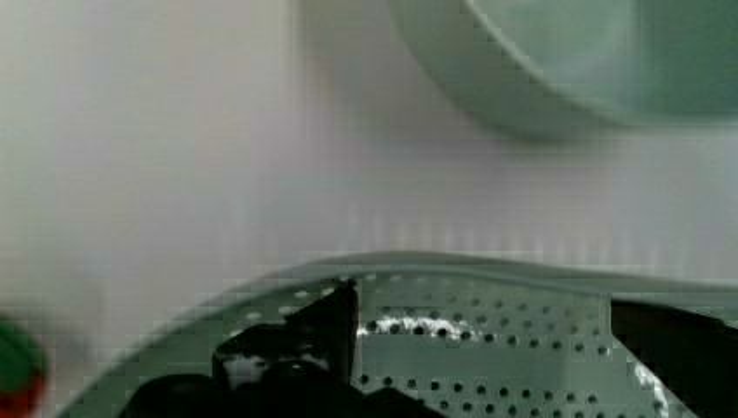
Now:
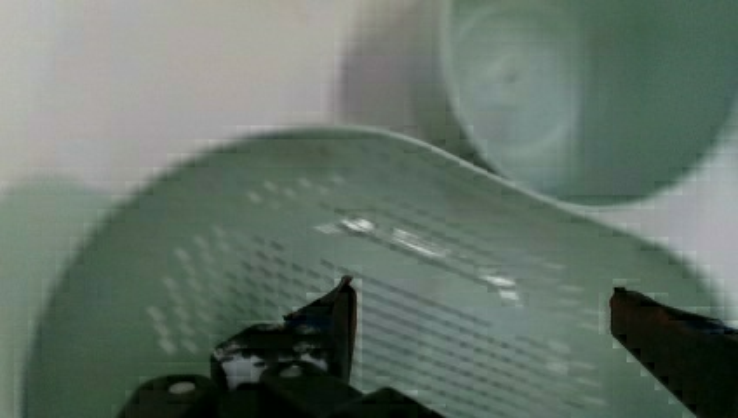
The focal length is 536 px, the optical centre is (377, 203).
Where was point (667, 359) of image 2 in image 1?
on the gripper
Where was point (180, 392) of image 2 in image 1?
on the gripper
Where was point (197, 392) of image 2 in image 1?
on the gripper
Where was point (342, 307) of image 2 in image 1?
on the gripper
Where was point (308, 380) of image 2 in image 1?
on the gripper
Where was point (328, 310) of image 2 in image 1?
on the gripper
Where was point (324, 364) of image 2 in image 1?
on the gripper
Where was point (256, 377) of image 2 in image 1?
on the gripper
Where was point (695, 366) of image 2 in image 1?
on the gripper
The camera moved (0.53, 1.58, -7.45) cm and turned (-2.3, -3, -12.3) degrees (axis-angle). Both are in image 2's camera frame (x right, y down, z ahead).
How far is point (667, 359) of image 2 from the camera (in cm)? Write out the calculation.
In image 1: it moves with the camera, so can't triangulate
Depth by eye ~ 13.7 cm
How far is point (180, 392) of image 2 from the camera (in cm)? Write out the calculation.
In image 1: it moves with the camera, so can't triangulate
Depth by eye ~ 9.2 cm
